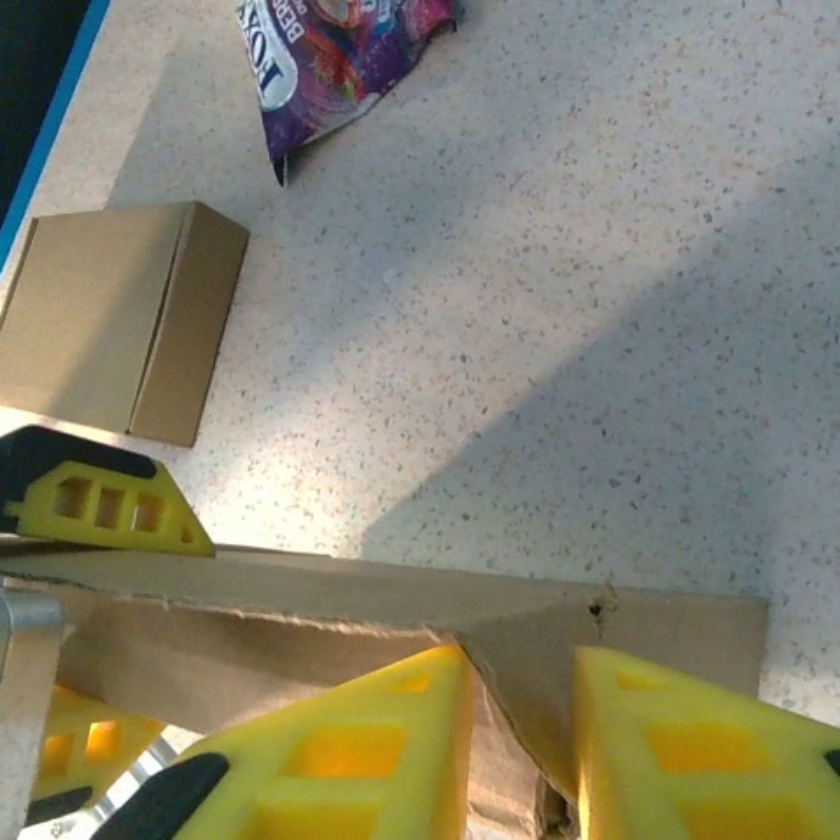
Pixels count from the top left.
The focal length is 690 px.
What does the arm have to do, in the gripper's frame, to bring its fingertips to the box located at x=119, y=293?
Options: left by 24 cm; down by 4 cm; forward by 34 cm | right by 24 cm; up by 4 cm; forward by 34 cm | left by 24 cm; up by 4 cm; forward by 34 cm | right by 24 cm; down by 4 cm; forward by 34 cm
left by 24 cm; down by 4 cm; forward by 34 cm

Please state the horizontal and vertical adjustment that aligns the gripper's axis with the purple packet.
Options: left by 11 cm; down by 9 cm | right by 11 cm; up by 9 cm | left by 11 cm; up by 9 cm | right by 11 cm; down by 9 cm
left by 11 cm; up by 9 cm

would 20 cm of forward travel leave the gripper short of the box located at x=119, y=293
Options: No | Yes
Yes

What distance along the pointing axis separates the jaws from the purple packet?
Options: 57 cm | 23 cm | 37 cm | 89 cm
37 cm

